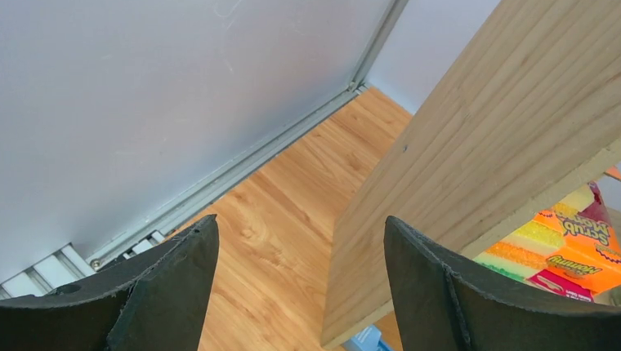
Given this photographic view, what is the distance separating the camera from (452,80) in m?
0.351

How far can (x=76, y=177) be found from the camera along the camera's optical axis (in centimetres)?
34.1

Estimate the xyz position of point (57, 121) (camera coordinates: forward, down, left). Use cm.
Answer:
(28.2, -4.4, 20.6)

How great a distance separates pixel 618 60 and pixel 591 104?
0.023 m

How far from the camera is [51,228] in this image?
35.9 centimetres

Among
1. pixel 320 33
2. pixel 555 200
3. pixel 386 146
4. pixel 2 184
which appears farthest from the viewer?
pixel 386 146

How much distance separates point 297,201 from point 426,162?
26.7cm

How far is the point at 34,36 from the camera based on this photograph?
0.226 meters

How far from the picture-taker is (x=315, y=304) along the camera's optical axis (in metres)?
0.467

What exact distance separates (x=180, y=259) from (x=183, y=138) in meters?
0.379

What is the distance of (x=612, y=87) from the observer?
0.595 ft

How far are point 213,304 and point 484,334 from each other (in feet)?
1.325

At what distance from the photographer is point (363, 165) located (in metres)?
0.679

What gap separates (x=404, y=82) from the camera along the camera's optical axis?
860 millimetres

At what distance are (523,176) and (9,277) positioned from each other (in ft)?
1.554

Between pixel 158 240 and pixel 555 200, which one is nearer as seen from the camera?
pixel 555 200

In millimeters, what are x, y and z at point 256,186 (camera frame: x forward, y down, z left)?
(556, 18, 85)

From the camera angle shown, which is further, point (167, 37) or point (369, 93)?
point (369, 93)

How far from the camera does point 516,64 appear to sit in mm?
262

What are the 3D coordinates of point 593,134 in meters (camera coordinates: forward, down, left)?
(0.182, -0.021, -0.146)

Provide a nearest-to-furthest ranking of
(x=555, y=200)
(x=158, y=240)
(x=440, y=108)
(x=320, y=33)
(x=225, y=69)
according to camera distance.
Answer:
(x=555, y=200) → (x=440, y=108) → (x=225, y=69) → (x=158, y=240) → (x=320, y=33)

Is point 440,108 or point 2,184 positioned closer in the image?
point 2,184

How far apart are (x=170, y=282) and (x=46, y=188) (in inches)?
12.03
